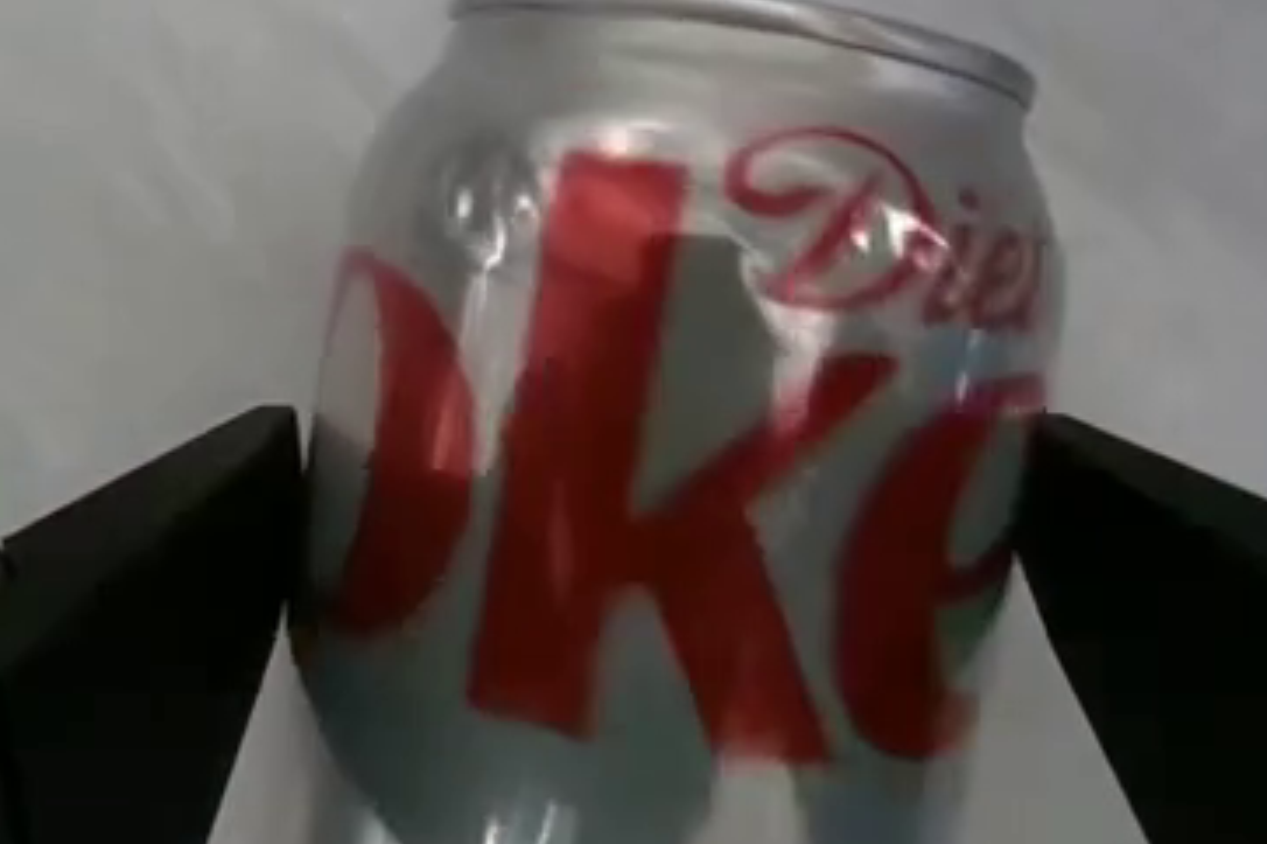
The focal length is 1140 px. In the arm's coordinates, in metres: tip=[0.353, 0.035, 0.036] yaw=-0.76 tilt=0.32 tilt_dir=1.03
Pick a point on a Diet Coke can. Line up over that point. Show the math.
Diet Coke can: pixel (701, 299)
Going straight down, the gripper lands at: (662, 455)
Error right in the image ~ 0.003 m
Error up in the image ~ 0.017 m
Image right, in the arm's axes = (cos(yaw), sin(yaw)) = (cos(-0.76), sin(-0.76)) = (0.725, -0.689)
Image up, in the arm's axes = (-sin(yaw), cos(yaw)) = (0.689, 0.725)
Move = error right * image right + error up * image up = 0.003 * (0.725, -0.689) + 0.017 * (0.689, 0.725) = (0.014, 0.010) m
New position = tip + move = (0.353, 0.035) + (0.014, 0.010) = (0.367, 0.045) m
Distance to move = sqrt(0.014**2 + 0.010**2) = 0.017 m
Lined up already (within 0.02 m)? 0.017 < 0.02, so yes
